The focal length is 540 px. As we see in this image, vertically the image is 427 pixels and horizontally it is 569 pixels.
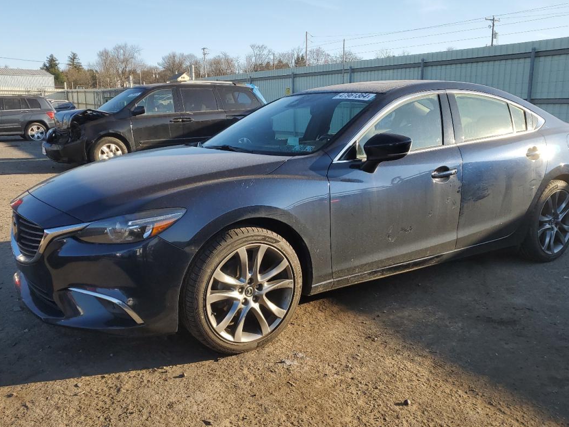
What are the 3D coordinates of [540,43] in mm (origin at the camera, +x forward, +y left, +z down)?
(13284, -6338, -4190)

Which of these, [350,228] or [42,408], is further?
[350,228]

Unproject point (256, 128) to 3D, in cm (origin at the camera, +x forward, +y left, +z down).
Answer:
(442, 23, -69)

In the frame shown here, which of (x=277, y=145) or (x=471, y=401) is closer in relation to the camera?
(x=471, y=401)

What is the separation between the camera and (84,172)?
3685 millimetres

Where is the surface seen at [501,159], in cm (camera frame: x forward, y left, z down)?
(434, -177, -44)

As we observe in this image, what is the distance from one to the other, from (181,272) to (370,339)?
1333 mm

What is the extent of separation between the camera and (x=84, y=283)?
293 centimetres

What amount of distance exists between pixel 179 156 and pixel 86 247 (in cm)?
117

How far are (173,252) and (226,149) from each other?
1398 millimetres

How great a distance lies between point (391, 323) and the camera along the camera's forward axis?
3729 mm

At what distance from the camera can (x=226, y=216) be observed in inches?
122

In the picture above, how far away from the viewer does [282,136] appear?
411cm

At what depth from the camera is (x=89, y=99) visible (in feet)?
142

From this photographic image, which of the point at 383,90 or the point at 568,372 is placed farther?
the point at 383,90

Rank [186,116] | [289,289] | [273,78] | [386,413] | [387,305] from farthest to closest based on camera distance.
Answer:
[273,78] → [186,116] → [387,305] → [289,289] → [386,413]

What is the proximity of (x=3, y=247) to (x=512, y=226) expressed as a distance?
16.2 ft

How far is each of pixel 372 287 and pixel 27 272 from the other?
101 inches

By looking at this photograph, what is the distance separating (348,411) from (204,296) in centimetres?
101

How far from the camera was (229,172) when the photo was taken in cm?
335

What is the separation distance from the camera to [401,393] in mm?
2855

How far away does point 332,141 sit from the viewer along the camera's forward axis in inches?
145

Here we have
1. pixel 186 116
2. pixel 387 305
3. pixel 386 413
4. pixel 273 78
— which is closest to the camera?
pixel 386 413
